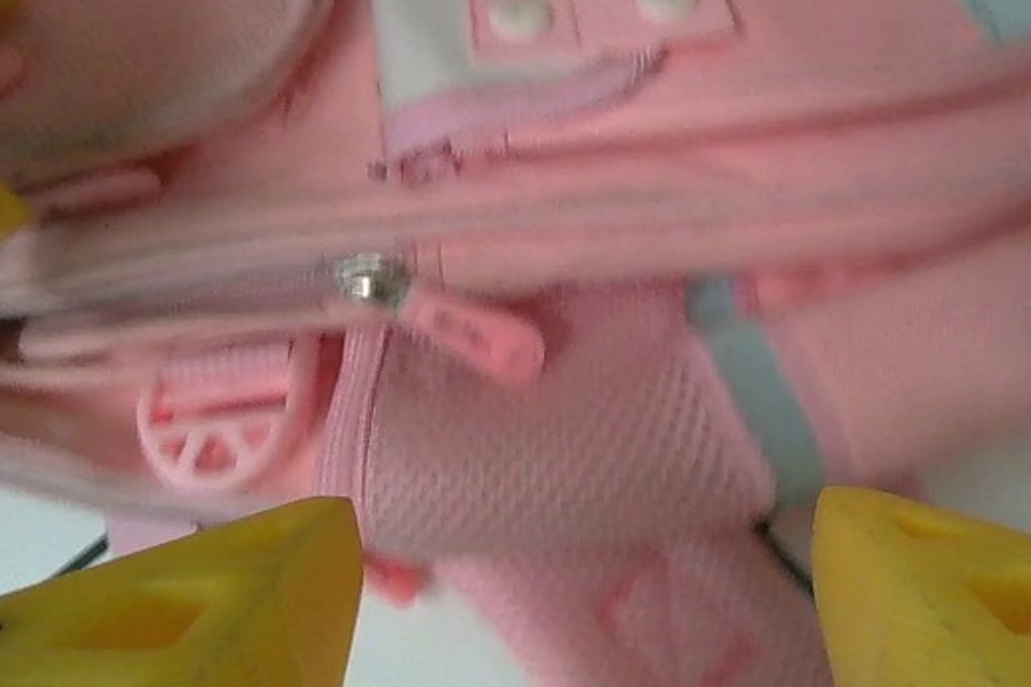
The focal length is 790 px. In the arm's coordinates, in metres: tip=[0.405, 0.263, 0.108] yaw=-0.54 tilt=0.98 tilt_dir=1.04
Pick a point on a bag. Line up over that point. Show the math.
Bag: at (573, 165)
Where the gripper would land: (587, 600)
Error right in the picture: about -0.001 m
Error up in the picture: about 0.080 m
Picture right, in the arm's axes = (cos(yaw), sin(yaw)) = (cos(-0.54), sin(-0.54)) = (0.858, -0.514)
Picture up, in the arm's axes = (-sin(yaw), cos(yaw)) = (0.514, 0.858)
Move = error right * picture right + error up * picture up = -0.001 * (0.858, -0.514) + 0.080 * (0.514, 0.858) = (0.040, 0.069) m
Target = tip + move = (0.405, 0.263) + (0.040, 0.069) = (0.445, 0.332) m
Distance to move = sqrt(0.040^2 + 0.069^2) = 0.080 m
Lined up before moving (within 0.02 m)? 0.080 >= 0.02, so no
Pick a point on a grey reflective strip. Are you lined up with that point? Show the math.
Grey reflective strip: at (745, 356)
Where the gripper would land: (587, 600)
Error right in the picture: about 0.031 m
Error up in the picture: about 0.038 m
Picture right, in the arm's axes = (cos(yaw), sin(yaw)) = (cos(-0.54), sin(-0.54)) = (0.858, -0.514)
Picture up, in the arm's axes = (-sin(yaw), cos(yaw)) = (0.514, 0.858)
Move = error right * picture right + error up * picture up = 0.031 * (0.858, -0.514) + 0.038 * (0.514, 0.858) = (0.046, 0.017) m
Target = tip + move = (0.405, 0.263) + (0.046, 0.017) = (0.451, 0.280) m
Distance to move = sqrt(0.046^2 + 0.017^2) = 0.049 m
Lined up (within 0.02 m)? 0.049 >= 0.02, so no
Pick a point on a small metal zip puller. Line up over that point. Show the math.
Small metal zip puller: at (493, 340)
Where the gripper would land: (587, 600)
Error right in the picture: about -0.018 m
Error up in the picture: about 0.045 m
Picture right, in the arm's axes = (cos(yaw), sin(yaw)) = (cos(-0.54), sin(-0.54)) = (0.858, -0.514)
Picture up, in the arm's axes = (-sin(yaw), cos(yaw)) = (0.514, 0.858)
Move = error right * picture right + error up * picture up = -0.018 * (0.858, -0.514) + 0.045 * (0.514, 0.858) = (0.008, 0.048) m
Target = tip + move = (0.405, 0.263) + (0.008, 0.048) = (0.413, 0.311) m
Distance to move = sqrt(0.008^2 + 0.048^2) = 0.049 m
Lined up before moving (within 0.02 m)? 0.049 >= 0.02, so no
